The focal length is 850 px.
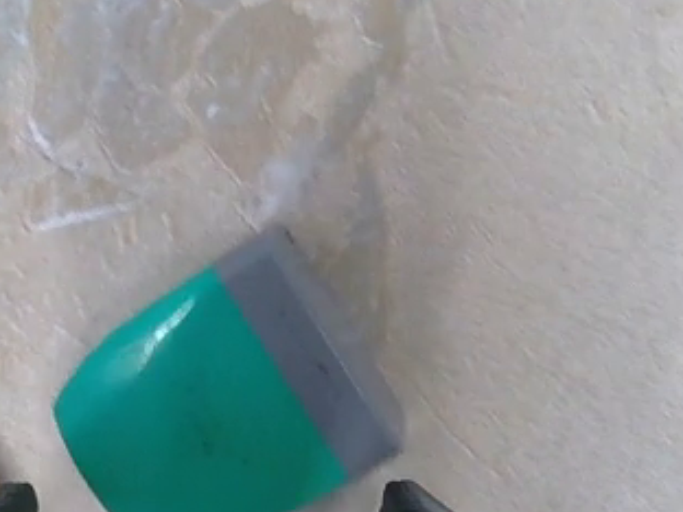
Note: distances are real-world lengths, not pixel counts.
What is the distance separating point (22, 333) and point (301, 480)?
64mm

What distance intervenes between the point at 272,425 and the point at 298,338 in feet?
0.050

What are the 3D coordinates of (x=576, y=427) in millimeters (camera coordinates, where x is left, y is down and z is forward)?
(-42, 31, 156)

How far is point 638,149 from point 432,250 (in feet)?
0.123

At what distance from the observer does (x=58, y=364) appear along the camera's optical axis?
161mm

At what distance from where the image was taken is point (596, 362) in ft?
0.507

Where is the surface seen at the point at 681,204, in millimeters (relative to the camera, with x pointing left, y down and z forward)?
(-57, -8, 151)

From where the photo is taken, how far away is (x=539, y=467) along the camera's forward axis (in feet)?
0.516

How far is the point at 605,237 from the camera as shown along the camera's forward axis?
152 mm

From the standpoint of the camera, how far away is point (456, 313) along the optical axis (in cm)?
15.5

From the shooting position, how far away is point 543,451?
0.157 metres

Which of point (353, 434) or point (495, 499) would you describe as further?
point (495, 499)

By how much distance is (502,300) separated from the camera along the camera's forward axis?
15.4cm

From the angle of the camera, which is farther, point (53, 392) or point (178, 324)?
point (53, 392)

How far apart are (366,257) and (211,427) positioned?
4.2 cm

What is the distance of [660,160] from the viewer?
150 millimetres

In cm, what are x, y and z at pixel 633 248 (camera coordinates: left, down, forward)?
(-5.0, -0.1, 15.2)

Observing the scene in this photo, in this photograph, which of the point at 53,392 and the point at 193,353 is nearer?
the point at 193,353

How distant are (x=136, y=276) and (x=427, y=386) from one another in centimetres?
5.8

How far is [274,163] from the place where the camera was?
15.4 cm

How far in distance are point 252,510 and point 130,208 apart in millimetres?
60
